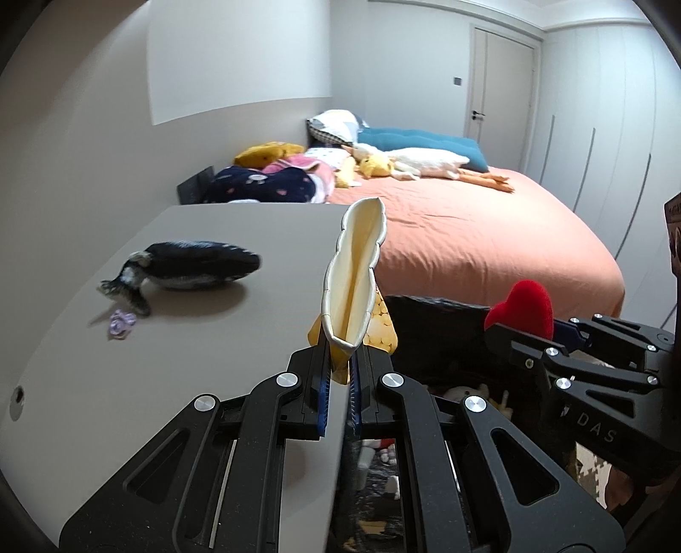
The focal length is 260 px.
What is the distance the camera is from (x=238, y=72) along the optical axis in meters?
0.697

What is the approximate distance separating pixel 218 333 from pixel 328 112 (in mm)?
2096

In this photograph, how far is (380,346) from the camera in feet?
0.474

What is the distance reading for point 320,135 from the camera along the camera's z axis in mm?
1719

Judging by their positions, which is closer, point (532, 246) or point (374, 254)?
point (374, 254)

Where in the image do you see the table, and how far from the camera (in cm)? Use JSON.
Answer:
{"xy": [170, 374], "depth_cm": 20.9}

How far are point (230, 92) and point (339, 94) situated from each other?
2.188 metres

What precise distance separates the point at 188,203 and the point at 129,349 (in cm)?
50.4

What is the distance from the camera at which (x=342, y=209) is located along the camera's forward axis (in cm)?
48.9

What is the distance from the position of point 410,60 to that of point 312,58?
1.272 m

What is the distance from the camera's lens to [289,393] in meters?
0.073

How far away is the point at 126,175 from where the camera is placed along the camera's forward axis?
0.382m

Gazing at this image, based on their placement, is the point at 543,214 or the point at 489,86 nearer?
the point at 543,214

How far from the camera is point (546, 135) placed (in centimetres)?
201.1

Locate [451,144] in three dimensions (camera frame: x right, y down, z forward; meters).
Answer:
(0.820, -0.944, 1.685)

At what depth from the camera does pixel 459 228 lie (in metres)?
1.023

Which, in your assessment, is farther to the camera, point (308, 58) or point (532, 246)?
point (308, 58)

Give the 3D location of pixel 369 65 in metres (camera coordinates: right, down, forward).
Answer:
(0.300, -2.215, 2.189)
